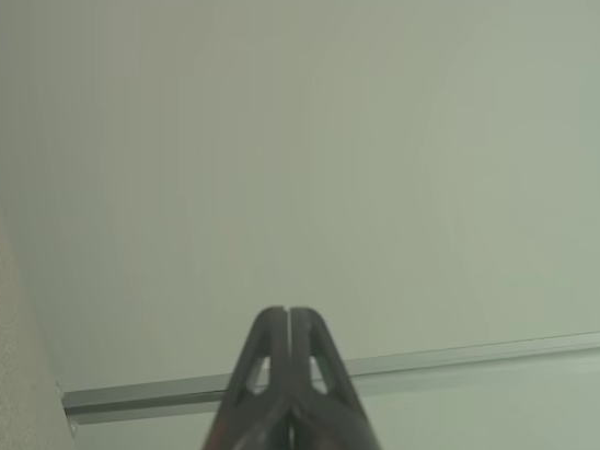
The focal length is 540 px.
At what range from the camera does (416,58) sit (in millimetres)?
661

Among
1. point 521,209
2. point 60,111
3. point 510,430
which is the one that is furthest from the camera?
point 510,430

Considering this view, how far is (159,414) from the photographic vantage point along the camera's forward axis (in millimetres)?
771

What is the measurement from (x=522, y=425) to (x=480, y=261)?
312mm

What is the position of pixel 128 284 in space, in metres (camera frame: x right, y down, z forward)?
(-0.224, 0.078, 0.700)

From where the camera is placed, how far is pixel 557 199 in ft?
2.400

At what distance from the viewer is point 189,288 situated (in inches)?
28.02

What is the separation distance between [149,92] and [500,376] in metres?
0.642

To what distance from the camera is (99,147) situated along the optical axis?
647 millimetres

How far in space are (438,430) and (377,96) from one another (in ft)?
1.716

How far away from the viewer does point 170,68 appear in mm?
635

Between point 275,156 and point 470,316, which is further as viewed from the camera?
point 470,316

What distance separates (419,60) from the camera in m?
0.662

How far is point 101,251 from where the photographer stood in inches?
26.88

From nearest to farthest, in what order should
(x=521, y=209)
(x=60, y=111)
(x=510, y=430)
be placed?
(x=60, y=111) < (x=521, y=209) < (x=510, y=430)

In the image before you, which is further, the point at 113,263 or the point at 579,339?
the point at 579,339

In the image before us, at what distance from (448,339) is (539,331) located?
14.0cm

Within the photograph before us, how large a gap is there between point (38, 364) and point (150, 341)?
338 millimetres

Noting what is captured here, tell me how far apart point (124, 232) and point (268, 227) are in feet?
0.599

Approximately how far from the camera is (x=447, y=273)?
2.445 feet

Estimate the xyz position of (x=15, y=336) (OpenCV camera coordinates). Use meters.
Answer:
(-0.195, 0.077, 0.361)

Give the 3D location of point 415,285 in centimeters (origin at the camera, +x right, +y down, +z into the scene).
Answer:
(16.2, 8.5, 74.5)

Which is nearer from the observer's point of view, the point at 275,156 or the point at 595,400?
the point at 275,156
